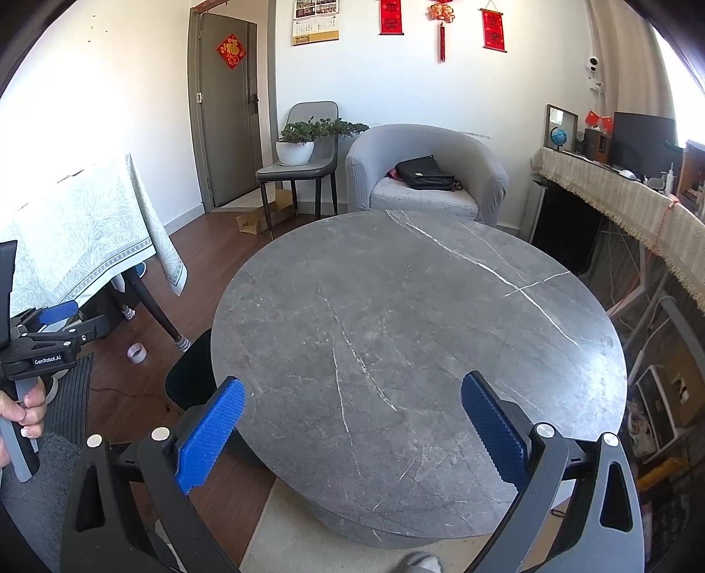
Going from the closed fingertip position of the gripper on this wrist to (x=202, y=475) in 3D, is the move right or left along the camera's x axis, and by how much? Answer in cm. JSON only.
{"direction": "left", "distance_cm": 5.0}

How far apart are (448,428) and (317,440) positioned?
0.286ft

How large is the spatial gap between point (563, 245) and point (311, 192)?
1.713 m

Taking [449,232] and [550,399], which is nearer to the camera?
[550,399]

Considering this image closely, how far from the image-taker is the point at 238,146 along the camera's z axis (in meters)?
2.231

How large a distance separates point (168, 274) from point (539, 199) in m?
1.735

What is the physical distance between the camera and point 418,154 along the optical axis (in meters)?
1.365

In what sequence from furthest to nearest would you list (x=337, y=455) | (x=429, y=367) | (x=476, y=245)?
(x=476, y=245) > (x=429, y=367) > (x=337, y=455)

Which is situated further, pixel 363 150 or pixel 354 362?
pixel 363 150

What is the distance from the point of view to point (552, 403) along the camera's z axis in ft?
0.526

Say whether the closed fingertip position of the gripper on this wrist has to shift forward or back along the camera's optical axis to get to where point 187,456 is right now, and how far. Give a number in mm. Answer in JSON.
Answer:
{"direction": "back", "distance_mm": 70}

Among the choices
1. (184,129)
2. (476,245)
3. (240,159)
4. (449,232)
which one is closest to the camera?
(476,245)

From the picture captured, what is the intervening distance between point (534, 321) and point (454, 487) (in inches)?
7.65

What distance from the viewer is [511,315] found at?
24.7 cm

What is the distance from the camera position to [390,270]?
31.5 cm

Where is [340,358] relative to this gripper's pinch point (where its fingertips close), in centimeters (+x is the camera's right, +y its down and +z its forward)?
(-1.0, 1.2, 8.1)

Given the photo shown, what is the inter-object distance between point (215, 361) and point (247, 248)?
144.7 cm

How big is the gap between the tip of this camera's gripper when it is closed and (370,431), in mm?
60

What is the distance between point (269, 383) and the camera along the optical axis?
190 millimetres

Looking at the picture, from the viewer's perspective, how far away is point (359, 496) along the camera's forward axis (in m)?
0.125

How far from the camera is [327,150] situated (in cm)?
146.8

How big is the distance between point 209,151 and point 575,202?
280.9 centimetres

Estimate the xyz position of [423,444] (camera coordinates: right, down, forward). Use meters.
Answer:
(0.046, 0.094, 0.150)

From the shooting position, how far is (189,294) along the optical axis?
115.3 centimetres

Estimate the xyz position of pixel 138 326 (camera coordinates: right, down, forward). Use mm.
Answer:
(-986, 135, 959)

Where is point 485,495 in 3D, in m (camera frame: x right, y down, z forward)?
(0.081, 0.120, 0.116)

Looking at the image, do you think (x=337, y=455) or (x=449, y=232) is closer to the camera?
(x=337, y=455)
